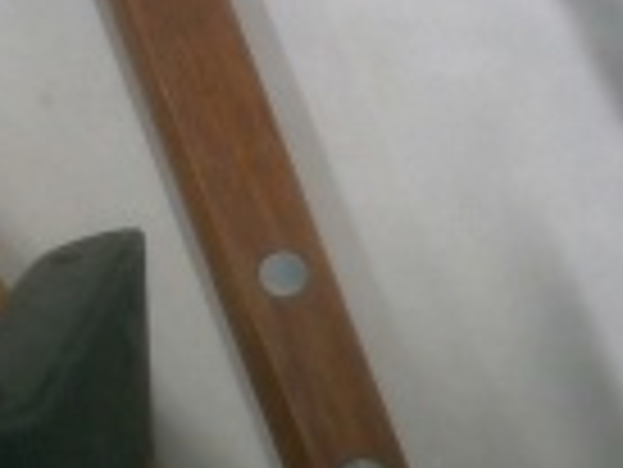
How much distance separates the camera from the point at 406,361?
5.14 inches

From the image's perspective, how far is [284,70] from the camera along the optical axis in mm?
142

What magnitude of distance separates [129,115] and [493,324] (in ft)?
0.194

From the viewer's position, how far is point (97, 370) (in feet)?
0.261

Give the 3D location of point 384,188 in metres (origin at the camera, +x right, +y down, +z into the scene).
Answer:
(0.010, -0.006, 0.137)

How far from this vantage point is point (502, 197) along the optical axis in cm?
13.5

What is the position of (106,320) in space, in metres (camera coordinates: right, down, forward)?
(-0.017, 0.007, 0.083)

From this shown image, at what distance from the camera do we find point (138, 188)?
0.459ft

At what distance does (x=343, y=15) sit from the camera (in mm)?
143

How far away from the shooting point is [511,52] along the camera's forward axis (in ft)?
0.459

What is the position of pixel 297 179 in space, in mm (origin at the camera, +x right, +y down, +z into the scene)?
(-2, -7, 128)

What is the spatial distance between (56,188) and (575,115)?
0.073m

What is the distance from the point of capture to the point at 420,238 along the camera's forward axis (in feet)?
0.442

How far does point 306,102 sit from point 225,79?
0.049ft

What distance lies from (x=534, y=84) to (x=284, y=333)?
0.051 m

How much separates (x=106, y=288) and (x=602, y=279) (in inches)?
2.84

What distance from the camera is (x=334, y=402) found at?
0.388ft

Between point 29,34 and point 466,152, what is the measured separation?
67 millimetres
